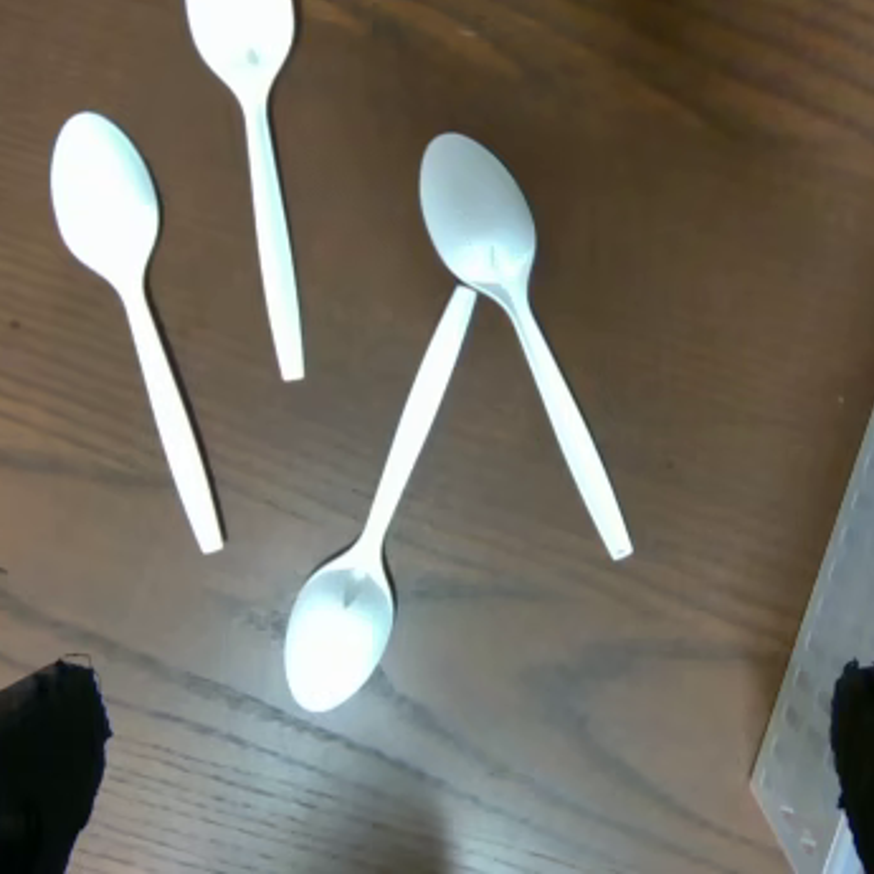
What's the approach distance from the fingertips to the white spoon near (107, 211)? 0.230 m.
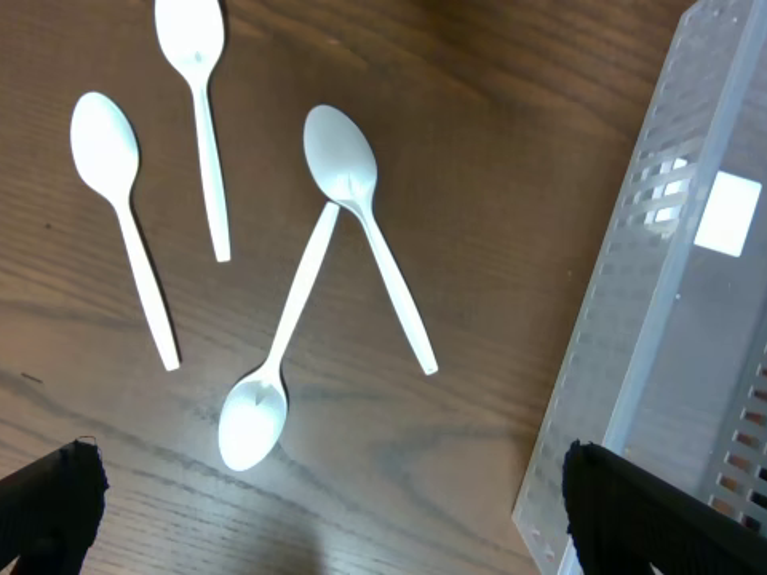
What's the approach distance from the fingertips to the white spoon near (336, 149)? 0.232 m.
